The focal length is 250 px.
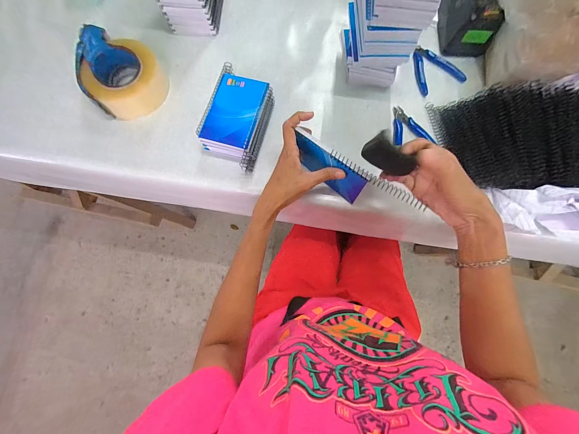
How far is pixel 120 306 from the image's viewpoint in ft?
3.48

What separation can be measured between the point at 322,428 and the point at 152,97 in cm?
53.3

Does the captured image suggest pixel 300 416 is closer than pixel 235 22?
Yes

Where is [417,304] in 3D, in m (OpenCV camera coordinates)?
(0.571, 0.390, 1.128)

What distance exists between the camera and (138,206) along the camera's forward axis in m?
0.96

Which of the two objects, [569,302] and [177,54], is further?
[569,302]

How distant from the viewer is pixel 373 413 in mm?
203

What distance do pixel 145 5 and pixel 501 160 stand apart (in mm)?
715

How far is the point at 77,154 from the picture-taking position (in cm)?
45.2

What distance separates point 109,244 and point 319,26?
1160 mm

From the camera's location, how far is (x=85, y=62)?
412 mm

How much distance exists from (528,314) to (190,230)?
148.7 centimetres

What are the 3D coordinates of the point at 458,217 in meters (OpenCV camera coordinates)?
(0.213, 0.001, 0.320)

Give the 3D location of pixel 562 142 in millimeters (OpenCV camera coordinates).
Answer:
(411, -113, 381)

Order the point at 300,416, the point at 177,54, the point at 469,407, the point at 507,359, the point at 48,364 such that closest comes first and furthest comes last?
the point at 300,416 < the point at 469,407 < the point at 507,359 < the point at 177,54 < the point at 48,364

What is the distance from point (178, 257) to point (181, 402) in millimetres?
998

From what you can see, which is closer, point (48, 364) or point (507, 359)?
point (507, 359)

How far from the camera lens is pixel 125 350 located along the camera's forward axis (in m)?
1.02

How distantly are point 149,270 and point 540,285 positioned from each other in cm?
164.3

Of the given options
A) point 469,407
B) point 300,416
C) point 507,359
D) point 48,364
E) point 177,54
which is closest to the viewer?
point 300,416

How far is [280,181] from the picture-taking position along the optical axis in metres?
0.37

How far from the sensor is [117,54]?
0.45 metres

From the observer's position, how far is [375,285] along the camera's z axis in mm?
538
